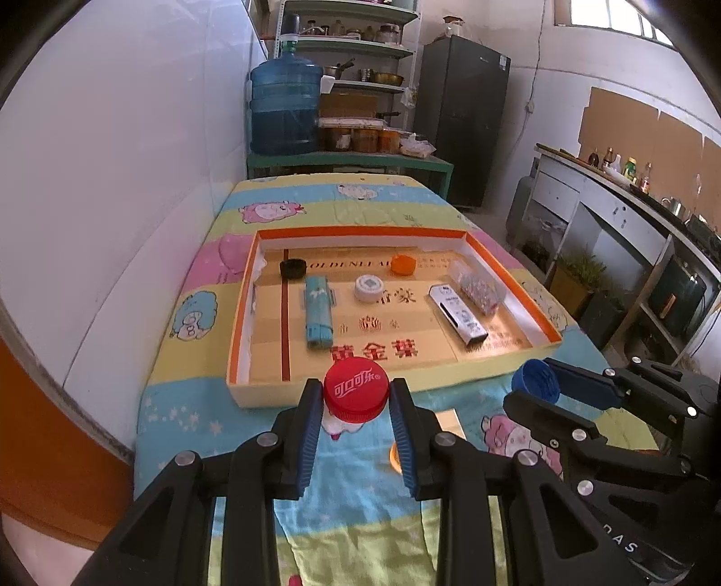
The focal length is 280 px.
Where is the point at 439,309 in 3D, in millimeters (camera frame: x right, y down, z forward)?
(86, -5, 283)

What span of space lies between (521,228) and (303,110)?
4.311 ft

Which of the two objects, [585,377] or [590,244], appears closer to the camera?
[585,377]

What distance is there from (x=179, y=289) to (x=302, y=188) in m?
0.39

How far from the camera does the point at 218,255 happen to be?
335 mm

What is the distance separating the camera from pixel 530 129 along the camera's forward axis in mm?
1488

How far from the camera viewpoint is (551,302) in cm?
32.6

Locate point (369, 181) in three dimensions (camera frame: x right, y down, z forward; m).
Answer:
(0.030, -0.336, 0.644)

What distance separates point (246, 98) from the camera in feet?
2.25

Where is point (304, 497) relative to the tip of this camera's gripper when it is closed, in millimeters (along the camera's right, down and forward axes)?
(-32, 78, 12)

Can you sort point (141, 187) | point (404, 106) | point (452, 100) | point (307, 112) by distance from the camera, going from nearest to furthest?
1. point (141, 187)
2. point (307, 112)
3. point (452, 100)
4. point (404, 106)

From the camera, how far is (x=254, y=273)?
0.950 ft

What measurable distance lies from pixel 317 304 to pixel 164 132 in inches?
11.00

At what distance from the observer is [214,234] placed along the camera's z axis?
0.39m

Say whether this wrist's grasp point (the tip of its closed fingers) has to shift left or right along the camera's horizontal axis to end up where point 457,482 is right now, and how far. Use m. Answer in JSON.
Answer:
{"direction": "right", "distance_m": 0.026}

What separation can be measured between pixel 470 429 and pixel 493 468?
135mm

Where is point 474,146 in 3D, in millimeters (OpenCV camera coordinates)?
(920, -1325, 1739)

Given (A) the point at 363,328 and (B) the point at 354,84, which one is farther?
(B) the point at 354,84

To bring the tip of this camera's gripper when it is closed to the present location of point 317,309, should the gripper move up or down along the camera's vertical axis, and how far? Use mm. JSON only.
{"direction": "up", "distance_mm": 40}

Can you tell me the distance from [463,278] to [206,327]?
28.3cm

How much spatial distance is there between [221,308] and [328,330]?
12.0cm

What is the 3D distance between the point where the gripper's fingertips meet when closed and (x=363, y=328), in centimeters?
12.5

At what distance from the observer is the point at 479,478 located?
0.198 feet

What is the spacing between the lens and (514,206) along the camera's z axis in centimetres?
156.8

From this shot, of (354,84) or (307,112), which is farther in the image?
(354,84)

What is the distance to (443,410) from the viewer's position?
0.20m

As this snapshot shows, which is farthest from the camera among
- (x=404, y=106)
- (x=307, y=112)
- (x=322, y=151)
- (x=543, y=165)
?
(x=404, y=106)
